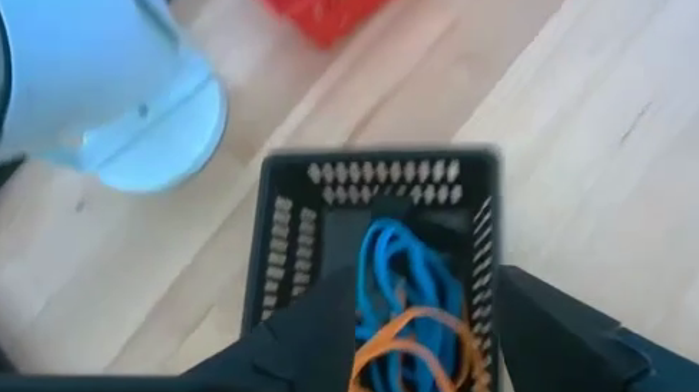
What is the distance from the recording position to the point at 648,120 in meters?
0.23

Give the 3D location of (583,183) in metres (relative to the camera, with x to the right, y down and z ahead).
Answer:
(0.123, -0.006, 0.235)

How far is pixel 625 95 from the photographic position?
242 mm

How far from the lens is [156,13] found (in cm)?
25.4

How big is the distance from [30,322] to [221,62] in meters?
0.21

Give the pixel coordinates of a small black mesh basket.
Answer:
(304, 248)

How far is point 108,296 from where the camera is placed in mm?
299

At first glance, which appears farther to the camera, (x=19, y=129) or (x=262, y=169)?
(x=262, y=169)

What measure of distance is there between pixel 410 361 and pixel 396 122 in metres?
0.14

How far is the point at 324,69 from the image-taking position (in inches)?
11.82

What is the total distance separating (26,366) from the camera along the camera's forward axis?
0.30 m

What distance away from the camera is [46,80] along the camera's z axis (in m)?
0.18

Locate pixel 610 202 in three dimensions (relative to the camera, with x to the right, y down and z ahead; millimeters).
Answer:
(135, 3, 229)

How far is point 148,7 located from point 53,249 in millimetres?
178

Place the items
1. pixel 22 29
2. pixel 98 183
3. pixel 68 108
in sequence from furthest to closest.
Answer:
pixel 98 183 → pixel 68 108 → pixel 22 29

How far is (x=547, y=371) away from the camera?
7.6 cm

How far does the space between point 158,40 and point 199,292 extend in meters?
0.14

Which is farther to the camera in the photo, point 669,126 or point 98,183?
point 98,183
